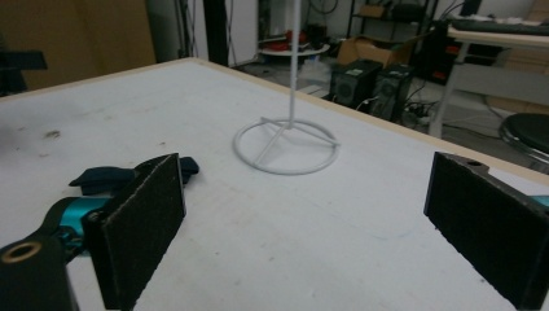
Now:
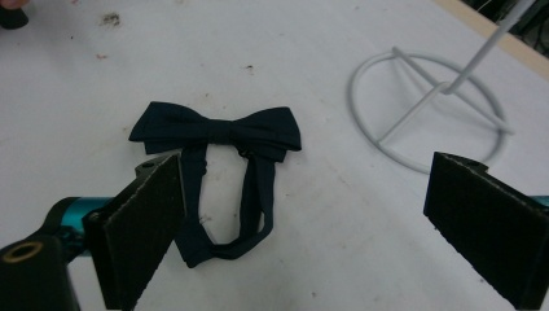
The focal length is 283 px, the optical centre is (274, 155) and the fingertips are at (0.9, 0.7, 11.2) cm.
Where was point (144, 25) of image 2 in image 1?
[80, 133]
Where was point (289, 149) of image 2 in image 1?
[191, 174]
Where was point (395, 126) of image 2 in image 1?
[262, 152]
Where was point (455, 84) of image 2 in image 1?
[291, 122]
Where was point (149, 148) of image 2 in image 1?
[86, 190]
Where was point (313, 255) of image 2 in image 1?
[215, 232]
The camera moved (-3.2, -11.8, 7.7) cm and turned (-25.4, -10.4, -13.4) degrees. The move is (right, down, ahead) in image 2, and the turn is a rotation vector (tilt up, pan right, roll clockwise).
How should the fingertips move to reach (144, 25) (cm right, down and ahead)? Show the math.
Match in image 1: (80, 133)
Lens distortion: small
With the camera's turn undone = (80, 133) rotated by (25.4, 10.4, 13.4) degrees = (148, -41)
Disparity in y = -41 - 25 = -66 px
Pixels from centre = -41 - 155 = -196 px
Depth = (focal length * move down - pixels from centre * move ahead) / disparity = (283 * (-11.8) - (-196) * 7.7) / (-66) = (-3339.4 - (-1509.2)) / (-66) = -1830.2 / (-66) = 27.7 cm
Right of the camera ~ -12.9 cm
Down from the camera ~ -12.9 cm
From the fingertips = (right, down, depth) - fingertips = (-12.9, -12.9, 27.7) - (0.9, 0.7, 11.2) = (-13.8, -13.6, 16.5) cm
Would the fingertips close on that exact spot? no
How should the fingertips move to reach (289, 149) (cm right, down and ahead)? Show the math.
Match in image 1: (191, 174)
Lens distortion: small
With the camera's turn undone = (191, 174) rotated by (25.4, 10.4, 13.4) degrees = (253, 30)
Disparity in y = 30 - 149 = -119 px
Pixels from centre = 30 - 155 = -125 px
Depth = (focal length * move down - pixels from centre * move ahead) / disparity = (283 * (-11.8) - (-125) * 7.7) / (-119) = (-3339.4 - (-962.5)) / (-119) = -2376.9 / (-119) = 20.0 cm
Right of the camera = (x - centre x) * depth / focal length = (289 - 274) * 20.0 / 283 = 1.1 cm
Down from the camera = (y - centre y) * depth / focal length = (149 - 155) * 20.0 / 283 = -0.4 cm
From the fingertips = (right, down, depth) - fingertips = (1.1, -0.4, 20.0) - (0.9, 0.7, 11.2) = (0.2, -1.1, 8.8) cm
Would the fingertips close on that exact spot? no
